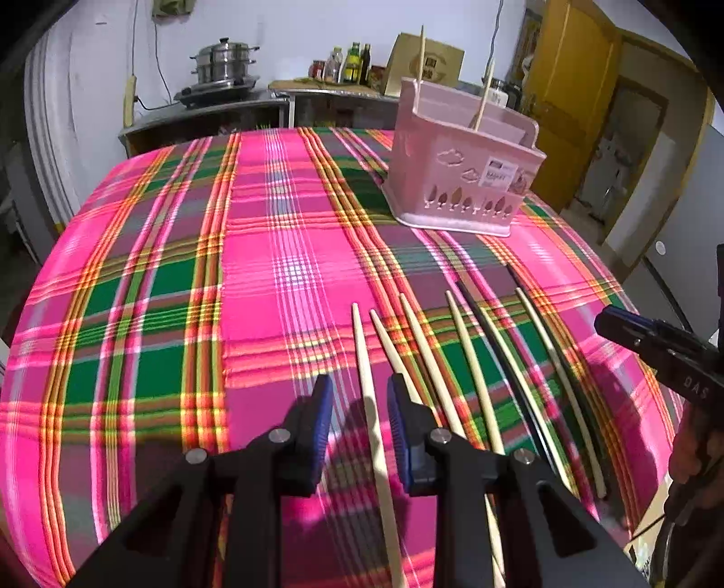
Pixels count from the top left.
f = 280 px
Relative to the camera, the surface at x=148, y=254 sits at a depth of 7.6 in.
Looking through the camera, the surface at x=545, y=169 is about 51.2 in away.
The z-distance from the camera to the surface at x=462, y=256 is 9.5 in.
A straight line from the surface at x=462, y=256 to the surface at x=215, y=354 would be 8.5 in long.
The camera is separated from the surface at x=276, y=326 by 6.7 in.
The segment joining the surface at x=318, y=388 and the surface at x=276, y=326 has a length of 2.9 in.
